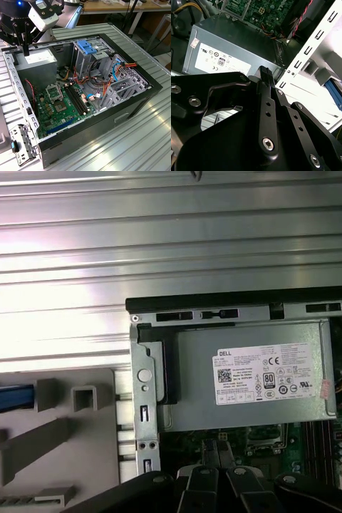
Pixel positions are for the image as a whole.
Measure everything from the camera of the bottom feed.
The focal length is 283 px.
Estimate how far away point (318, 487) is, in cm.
9.8
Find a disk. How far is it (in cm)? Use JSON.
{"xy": [0, 399], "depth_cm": 27.2}
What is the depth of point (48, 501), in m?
0.336
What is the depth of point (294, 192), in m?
0.388
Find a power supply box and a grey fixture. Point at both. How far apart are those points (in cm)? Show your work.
Power supply box: pixel (253, 377), depth ≈ 21.7 cm
Grey fixture: pixel (46, 442), depth ≈ 30.9 cm
Difference in the image plane ≈ 22.5 cm
Depth difference = 30.9 - 21.7 = 9.2 cm
Distance = √(difference in the image plane² + depth difference²) = √(22.5² + 9.2²) = 24.3 cm
